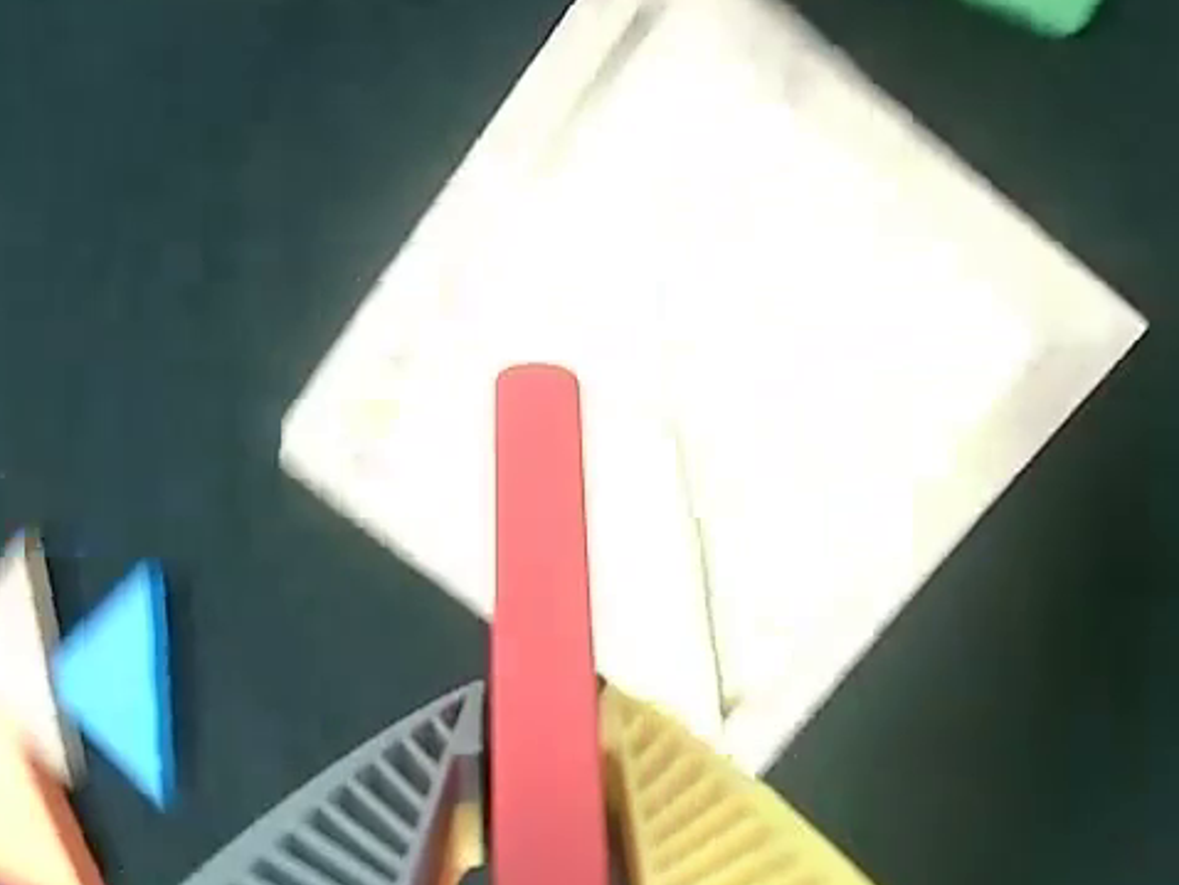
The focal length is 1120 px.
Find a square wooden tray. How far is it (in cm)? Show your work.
Position in the image: (970, 287)
Edge pixels: (460, 170), (929, 573)
Span in pixels = √((929 - 460)² + (573 - 170)²) = 618 px
Physical span ≈ 12.2 cm
Depth = focal length × physical span / span in pixels = 1120 × 12.2 / 618 = 22.1 cm
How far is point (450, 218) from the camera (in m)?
0.218
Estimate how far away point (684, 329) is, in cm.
22.4
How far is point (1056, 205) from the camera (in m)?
0.211
